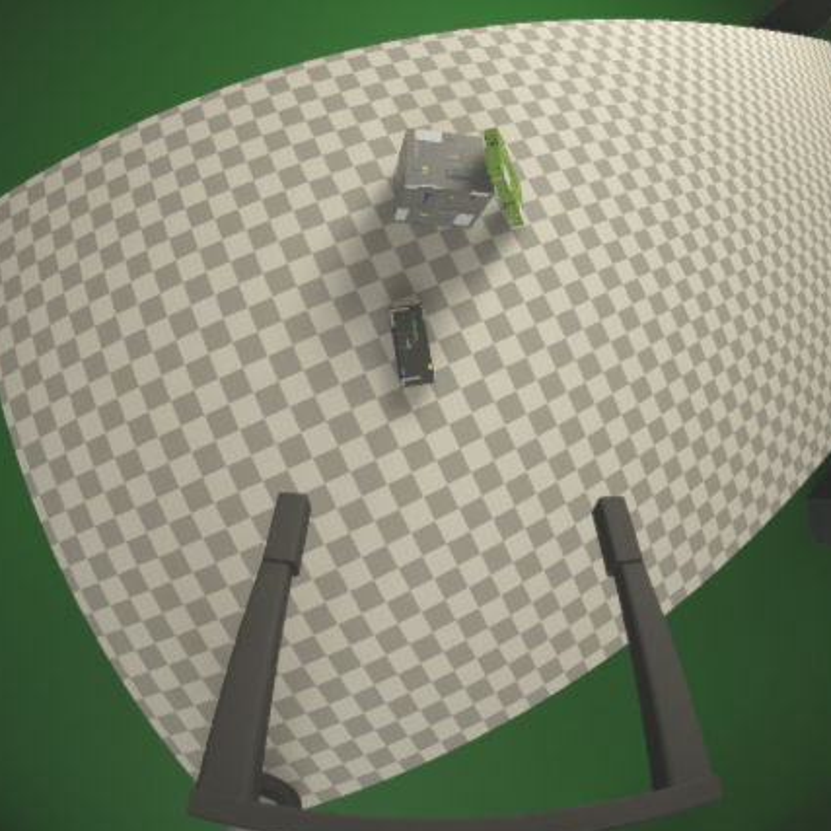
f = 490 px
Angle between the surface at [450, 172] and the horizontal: 0°
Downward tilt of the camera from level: 79°
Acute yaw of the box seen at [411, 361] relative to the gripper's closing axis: 79°
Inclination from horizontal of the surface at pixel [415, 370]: 0°
